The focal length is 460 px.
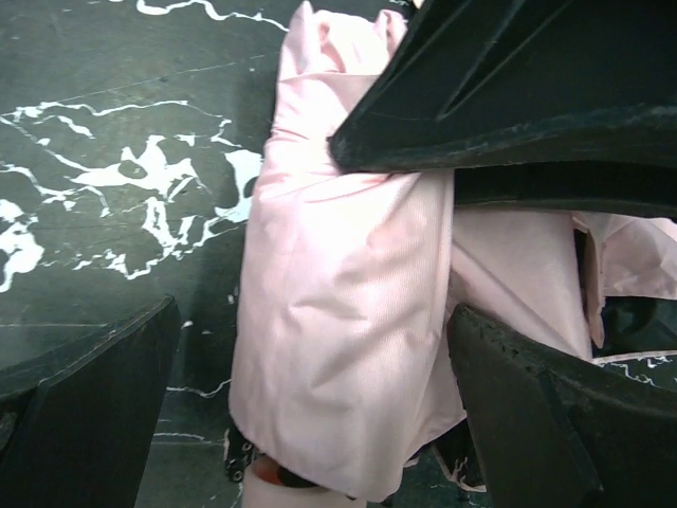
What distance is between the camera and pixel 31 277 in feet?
0.483

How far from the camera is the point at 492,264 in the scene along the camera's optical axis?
0.145 metres

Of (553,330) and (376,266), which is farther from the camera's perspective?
(553,330)

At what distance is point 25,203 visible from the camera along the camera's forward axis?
14.7 centimetres

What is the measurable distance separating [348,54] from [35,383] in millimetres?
116

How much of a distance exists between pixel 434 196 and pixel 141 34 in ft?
0.391

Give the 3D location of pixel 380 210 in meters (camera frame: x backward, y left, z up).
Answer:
(-0.120, -0.011, 0.011)

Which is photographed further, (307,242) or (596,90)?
(307,242)

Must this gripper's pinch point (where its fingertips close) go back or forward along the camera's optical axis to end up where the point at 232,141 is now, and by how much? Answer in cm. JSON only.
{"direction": "forward", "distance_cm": 2.1}

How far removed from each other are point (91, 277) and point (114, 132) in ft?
0.168

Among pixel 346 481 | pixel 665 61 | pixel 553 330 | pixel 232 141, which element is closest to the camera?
pixel 665 61

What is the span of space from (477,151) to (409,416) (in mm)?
70

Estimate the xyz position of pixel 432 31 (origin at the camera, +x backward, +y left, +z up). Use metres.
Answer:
(-0.112, -0.023, 0.054)

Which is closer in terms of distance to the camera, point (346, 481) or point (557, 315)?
point (346, 481)

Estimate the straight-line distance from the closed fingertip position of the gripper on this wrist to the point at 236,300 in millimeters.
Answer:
36

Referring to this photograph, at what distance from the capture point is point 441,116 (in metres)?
0.107

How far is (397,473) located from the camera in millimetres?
123

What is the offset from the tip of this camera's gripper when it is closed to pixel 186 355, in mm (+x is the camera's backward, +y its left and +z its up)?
(-15, 46, -18)

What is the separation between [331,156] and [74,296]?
0.328 feet

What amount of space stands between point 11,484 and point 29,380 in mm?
20

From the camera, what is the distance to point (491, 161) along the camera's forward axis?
10.2cm

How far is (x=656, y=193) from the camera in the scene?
0.110 metres

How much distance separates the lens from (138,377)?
0.115 m

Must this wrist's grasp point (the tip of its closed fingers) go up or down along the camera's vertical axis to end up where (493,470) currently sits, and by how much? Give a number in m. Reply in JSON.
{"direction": "down", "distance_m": 0.035}

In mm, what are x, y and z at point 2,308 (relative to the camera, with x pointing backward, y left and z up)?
(-144, 111, -18)

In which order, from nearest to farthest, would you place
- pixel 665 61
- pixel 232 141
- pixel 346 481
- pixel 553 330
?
pixel 665 61, pixel 346 481, pixel 553 330, pixel 232 141

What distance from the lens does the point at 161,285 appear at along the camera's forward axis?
161 mm
